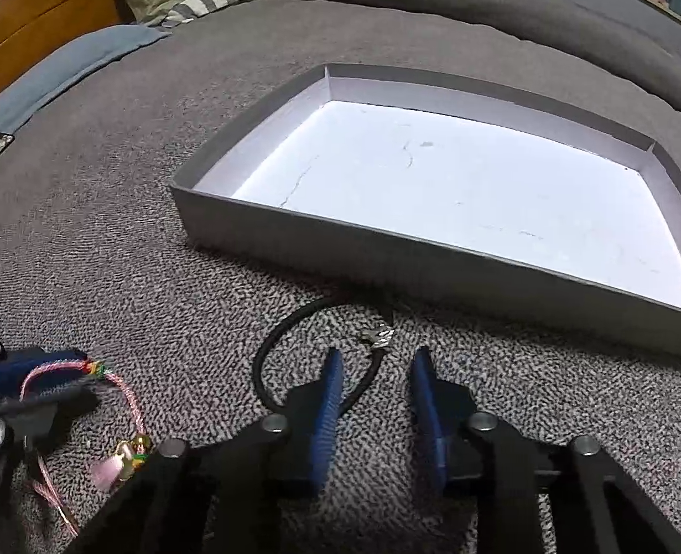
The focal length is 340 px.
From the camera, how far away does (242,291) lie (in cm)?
14.1

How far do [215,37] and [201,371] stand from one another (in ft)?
2.016

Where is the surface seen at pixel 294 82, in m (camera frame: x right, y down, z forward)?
(-0.037, -0.142, 0.220)

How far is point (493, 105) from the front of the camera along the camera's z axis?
220 mm

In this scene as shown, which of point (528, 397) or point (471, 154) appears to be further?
point (471, 154)

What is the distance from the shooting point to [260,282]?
14.4 cm

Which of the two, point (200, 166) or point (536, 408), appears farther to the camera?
point (200, 166)

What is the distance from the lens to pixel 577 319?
0.106 metres

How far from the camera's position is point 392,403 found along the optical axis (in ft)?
0.353

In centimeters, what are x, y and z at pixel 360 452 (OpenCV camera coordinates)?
(0.5, 5.5, 9.7)

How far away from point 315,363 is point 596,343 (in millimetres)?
117

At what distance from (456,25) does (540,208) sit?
54.6cm

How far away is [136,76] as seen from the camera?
388 millimetres

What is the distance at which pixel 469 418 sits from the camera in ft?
0.252

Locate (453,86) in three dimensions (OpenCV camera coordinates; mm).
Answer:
(83, -147, 222)

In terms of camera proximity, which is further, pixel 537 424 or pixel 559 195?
pixel 559 195

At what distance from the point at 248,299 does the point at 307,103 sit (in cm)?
17.4

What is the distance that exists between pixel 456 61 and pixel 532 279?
1.198 ft

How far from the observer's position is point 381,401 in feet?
0.356

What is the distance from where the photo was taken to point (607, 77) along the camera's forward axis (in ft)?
1.246

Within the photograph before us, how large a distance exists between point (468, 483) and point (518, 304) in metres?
0.072

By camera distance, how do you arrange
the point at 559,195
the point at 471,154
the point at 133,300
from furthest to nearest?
the point at 471,154 → the point at 559,195 → the point at 133,300

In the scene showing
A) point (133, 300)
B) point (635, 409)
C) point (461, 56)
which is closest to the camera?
point (635, 409)
